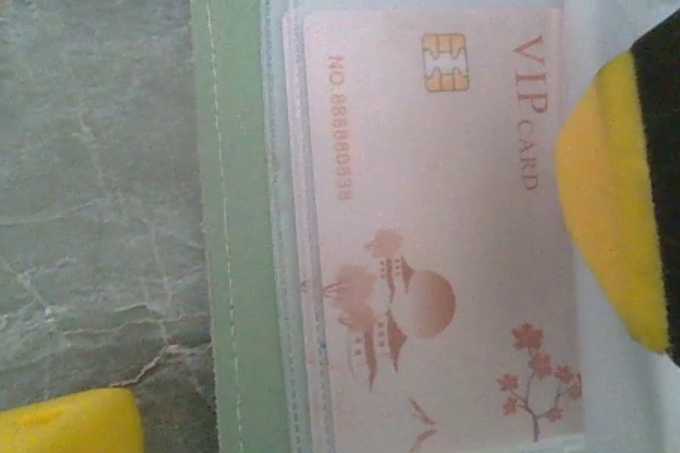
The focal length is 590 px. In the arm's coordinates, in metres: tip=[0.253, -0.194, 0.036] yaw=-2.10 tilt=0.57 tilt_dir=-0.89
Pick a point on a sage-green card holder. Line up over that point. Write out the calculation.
Sage-green card holder: at (233, 273)
Where the gripper would land: (408, 377)
Offset right in the image ≈ -0.031 m
Offset up in the image ≈ 0.020 m
Image right, in the arm's axes = (cos(yaw), sin(yaw)) = (cos(-2.10), sin(-2.10)) = (-0.505, -0.863)
Image up, in the arm's axes = (-sin(yaw), cos(yaw)) = (0.863, -0.505)
Move = offset right · image right + offset up · image up = -0.031 · (-0.505, -0.863) + 0.020 · (0.863, -0.505) = (0.033, 0.017) m
Goal = tip + move = (0.253, -0.194) + (0.033, 0.017) = (0.286, -0.177) m
Length of the move = √(0.033² + 0.017²) = 0.037 m
Lined up before moving (within 0.02 m)? 0.037 ≥ 0.02, so no
